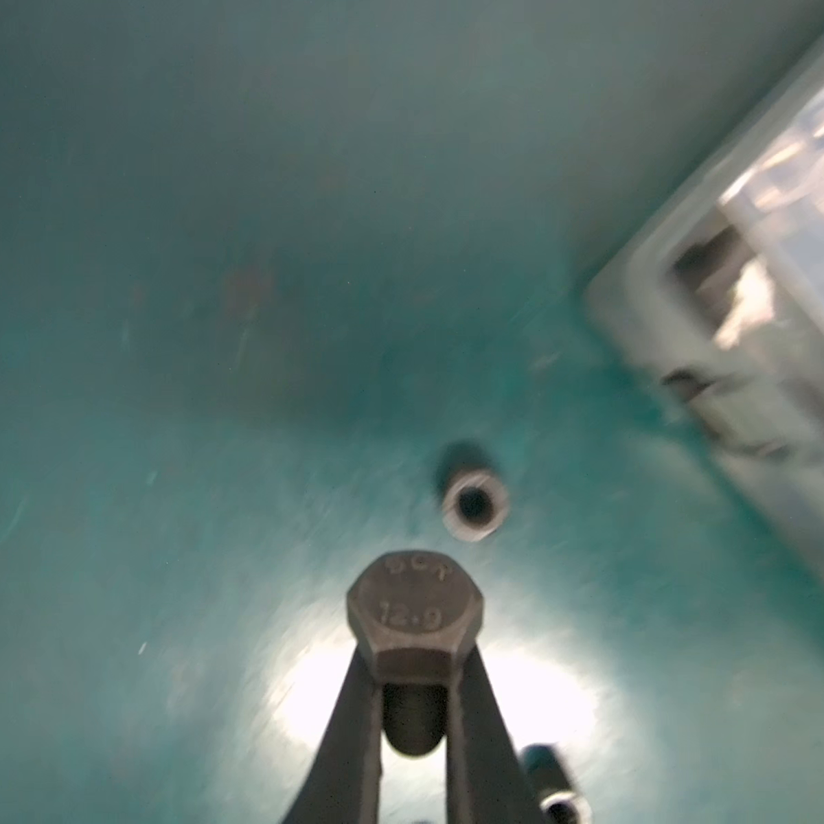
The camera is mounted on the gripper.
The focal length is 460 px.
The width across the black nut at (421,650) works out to 2.1 centimetres.
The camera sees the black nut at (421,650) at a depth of 7.0 centimetres.
